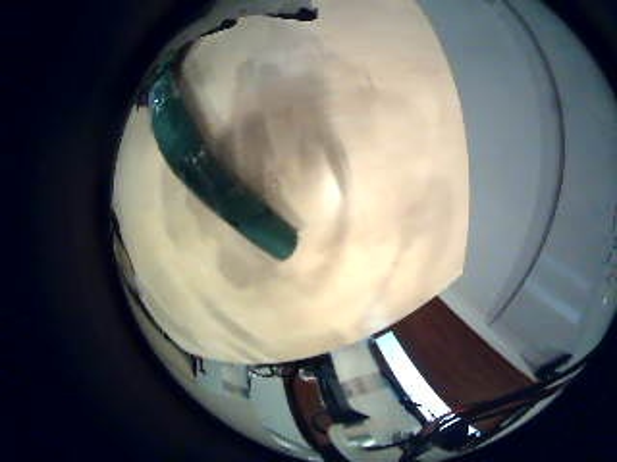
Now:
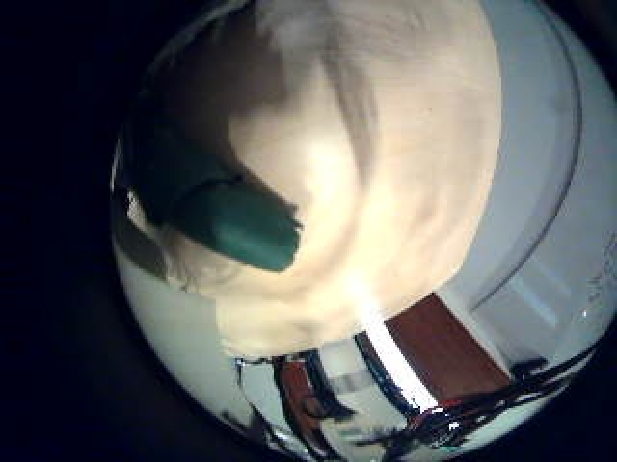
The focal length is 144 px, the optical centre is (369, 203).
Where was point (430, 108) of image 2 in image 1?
[394, 147]
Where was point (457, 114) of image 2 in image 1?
[416, 145]
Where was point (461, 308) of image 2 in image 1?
[478, 321]
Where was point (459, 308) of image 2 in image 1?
[475, 321]
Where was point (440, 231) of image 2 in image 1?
[423, 229]
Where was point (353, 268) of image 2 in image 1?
[358, 254]
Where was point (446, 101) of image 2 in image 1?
[405, 139]
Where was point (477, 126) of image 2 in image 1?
[435, 148]
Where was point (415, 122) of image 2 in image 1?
[385, 157]
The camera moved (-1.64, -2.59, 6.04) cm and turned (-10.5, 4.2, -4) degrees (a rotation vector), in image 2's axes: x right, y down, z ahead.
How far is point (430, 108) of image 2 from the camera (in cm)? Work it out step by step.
Same point in image 1: (394, 147)
Lens distortion: too large to triangulate
Depth by eye ≈ 7.5 cm
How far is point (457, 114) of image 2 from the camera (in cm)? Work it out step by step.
Same point in image 1: (416, 145)
Lens distortion: too large to triangulate
Depth by eye ≈ 8.4 cm
